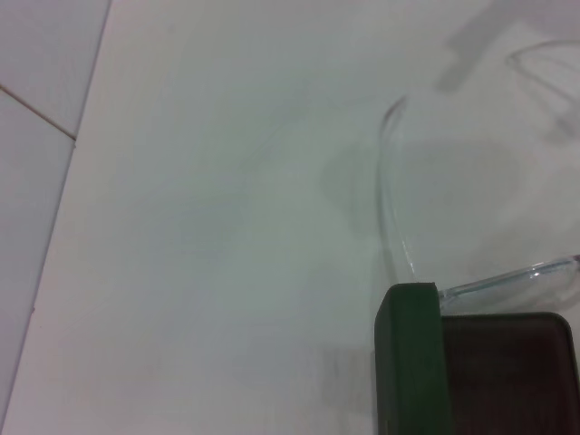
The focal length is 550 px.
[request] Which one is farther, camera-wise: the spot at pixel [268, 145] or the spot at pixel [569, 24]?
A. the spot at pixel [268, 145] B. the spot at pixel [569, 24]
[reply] A
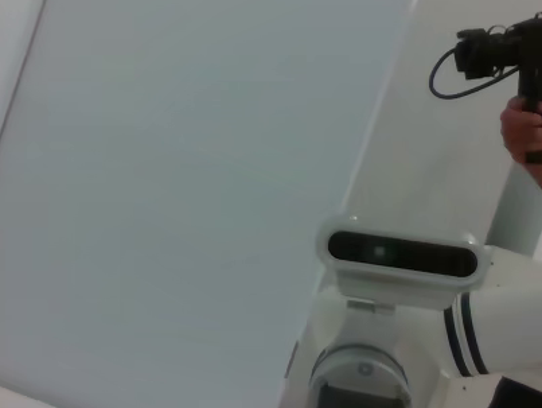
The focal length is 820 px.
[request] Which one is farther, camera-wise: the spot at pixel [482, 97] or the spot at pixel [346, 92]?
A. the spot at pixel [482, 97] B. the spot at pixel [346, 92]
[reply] A
